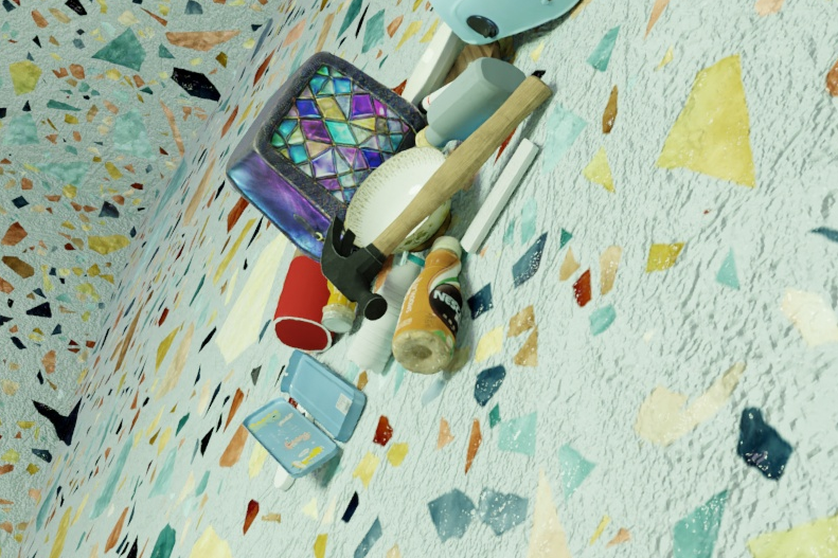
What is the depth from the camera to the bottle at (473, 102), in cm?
112.7
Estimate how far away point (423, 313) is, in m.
0.947
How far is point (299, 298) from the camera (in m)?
1.246
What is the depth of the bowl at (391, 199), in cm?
110.7
